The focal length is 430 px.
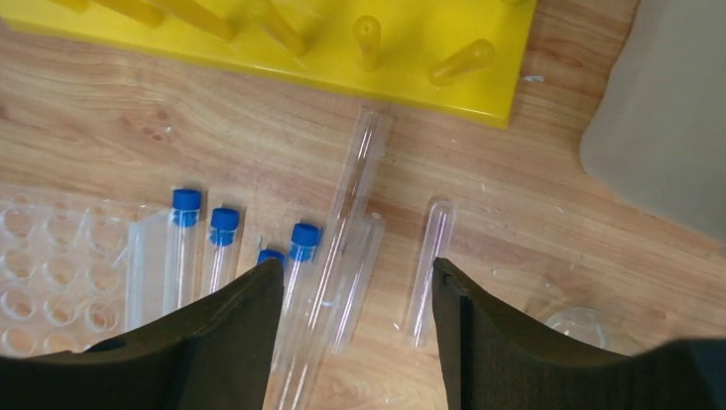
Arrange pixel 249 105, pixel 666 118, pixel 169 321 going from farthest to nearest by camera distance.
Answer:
pixel 249 105
pixel 666 118
pixel 169 321

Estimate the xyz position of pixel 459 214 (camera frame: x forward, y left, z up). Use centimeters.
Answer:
(21.5, -4.9, -0.5)

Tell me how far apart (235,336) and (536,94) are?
0.572 ft

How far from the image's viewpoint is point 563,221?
214mm

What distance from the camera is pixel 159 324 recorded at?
89 millimetres

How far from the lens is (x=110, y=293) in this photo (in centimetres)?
22.4

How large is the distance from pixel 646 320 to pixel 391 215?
15.0 centimetres

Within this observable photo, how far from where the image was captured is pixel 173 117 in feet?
0.69

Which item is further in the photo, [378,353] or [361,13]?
[378,353]

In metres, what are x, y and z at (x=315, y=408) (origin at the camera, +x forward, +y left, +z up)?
(0.237, 0.026, -0.115)

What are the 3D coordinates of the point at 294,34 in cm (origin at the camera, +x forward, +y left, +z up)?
(16.4, 2.6, 6.5)

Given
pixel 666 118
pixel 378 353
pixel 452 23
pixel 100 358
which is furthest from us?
pixel 378 353

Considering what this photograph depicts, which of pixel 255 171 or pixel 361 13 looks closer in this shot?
pixel 361 13

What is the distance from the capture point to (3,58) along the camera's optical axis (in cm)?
20.6

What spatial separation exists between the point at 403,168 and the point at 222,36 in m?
0.10

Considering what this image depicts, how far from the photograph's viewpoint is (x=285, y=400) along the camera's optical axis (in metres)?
0.24

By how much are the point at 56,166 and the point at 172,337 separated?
18.4 centimetres

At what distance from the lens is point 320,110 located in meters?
0.21

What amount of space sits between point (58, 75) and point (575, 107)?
0.816 feet

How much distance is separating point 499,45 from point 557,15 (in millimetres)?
37

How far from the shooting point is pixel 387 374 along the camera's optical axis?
9.15 inches

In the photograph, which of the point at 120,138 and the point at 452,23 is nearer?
the point at 452,23

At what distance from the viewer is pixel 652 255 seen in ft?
0.71
